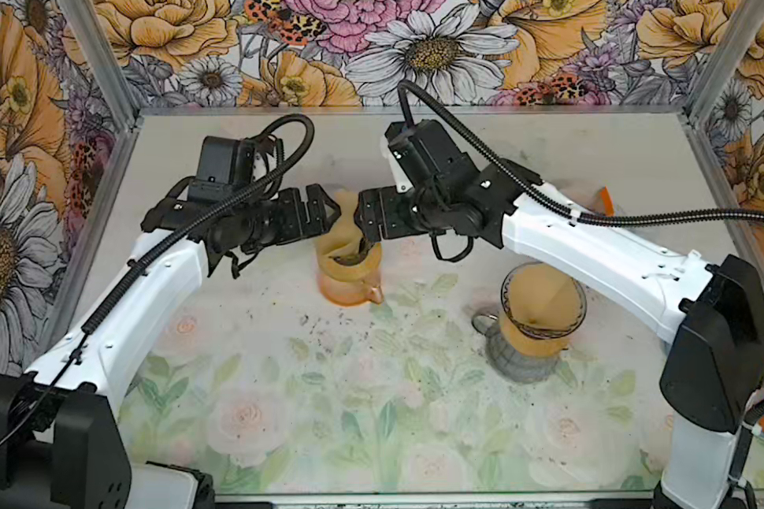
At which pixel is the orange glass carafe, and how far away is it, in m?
(345, 293), 0.973 m
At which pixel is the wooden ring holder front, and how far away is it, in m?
(517, 341), 0.808 m
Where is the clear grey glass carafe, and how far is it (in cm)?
(484, 316), 86.9 cm
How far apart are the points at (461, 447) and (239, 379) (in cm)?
33.6
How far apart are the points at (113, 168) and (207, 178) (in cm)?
66.6
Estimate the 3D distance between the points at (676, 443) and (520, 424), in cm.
28.1
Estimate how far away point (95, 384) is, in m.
0.44
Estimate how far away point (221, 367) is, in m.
0.90
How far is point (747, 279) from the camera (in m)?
0.49
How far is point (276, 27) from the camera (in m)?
1.14
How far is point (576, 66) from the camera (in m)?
1.22
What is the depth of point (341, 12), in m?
1.11
